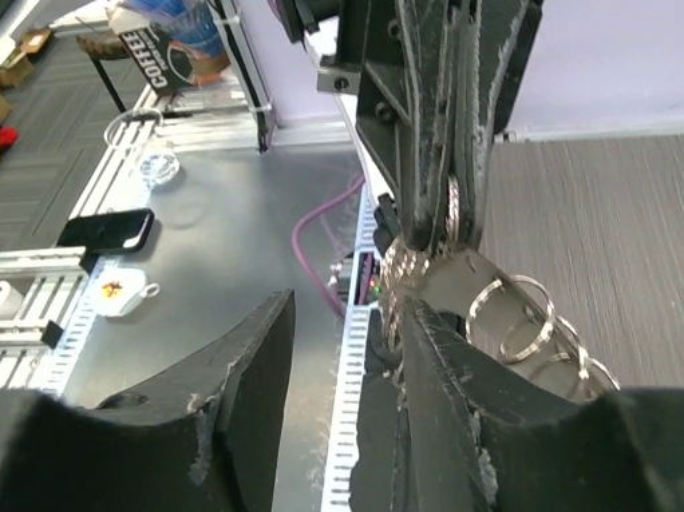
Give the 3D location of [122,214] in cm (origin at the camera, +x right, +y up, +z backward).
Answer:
(-32.3, 6.2, -77.8)

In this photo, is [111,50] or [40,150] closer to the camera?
[111,50]

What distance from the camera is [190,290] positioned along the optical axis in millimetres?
685

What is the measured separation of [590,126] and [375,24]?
689 millimetres

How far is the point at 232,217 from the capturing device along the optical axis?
2.468ft

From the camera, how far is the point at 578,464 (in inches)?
1.61

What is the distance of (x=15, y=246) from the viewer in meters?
2.07

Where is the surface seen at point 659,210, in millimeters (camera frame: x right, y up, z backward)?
(385, 55, -620)

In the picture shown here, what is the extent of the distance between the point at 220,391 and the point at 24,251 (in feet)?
2.65

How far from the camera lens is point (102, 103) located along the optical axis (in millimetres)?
2574

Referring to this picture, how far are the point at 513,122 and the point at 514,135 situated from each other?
4.3 cm

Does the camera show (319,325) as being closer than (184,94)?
Yes

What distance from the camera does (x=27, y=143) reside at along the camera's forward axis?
2498 millimetres

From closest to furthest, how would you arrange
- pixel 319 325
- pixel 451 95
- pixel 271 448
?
pixel 271 448, pixel 451 95, pixel 319 325

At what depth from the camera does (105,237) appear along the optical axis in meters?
0.76

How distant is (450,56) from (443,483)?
0.373 ft

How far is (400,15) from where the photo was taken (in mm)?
147

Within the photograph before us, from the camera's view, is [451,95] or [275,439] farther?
[451,95]

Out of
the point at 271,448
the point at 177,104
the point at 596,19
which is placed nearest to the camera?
the point at 271,448

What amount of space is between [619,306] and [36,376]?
2.260 feet

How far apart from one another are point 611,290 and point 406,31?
1.703 feet

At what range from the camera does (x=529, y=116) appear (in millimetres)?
793

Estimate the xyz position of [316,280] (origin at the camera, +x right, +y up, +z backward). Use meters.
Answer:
(-0.031, -0.030, -0.656)
